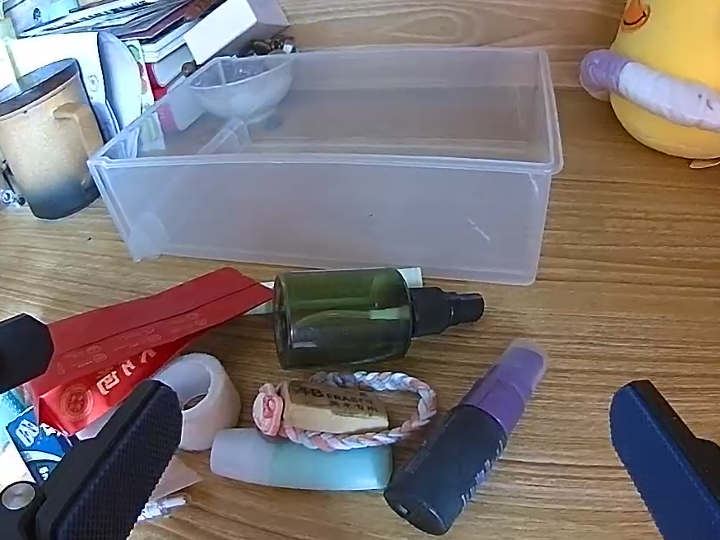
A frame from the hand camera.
Which half of the frame is the worse place to drop a tool that must not touch the brown mug, right or left? Answer in JSON. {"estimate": "left"}
Working leftmost-first in the camera view, which should be grasped before the other, the white tape roll or the green bottle at (328, 316)? Answer in JSON. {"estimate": "the white tape roll"}
If a push sent the green bottle at (328, 316) sliding toward the yellow plush chick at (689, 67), which direction would it head from the camera's viewpoint, right or left? Answer in JSON. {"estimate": "right"}
In a horizontally flipped copy of this image, which side of the brown mug would the yellow plush chick be on, right or left? Answer in JSON. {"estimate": "left"}
If the lens is focused on the brown mug, should I tell the photographer to turn the focus farther or nearer to sharpen the white tape roll? Answer in JSON. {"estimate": "nearer"}
Which side of the image, left or right, is farther from the white tape roll? Answer in JSON. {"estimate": "right"}
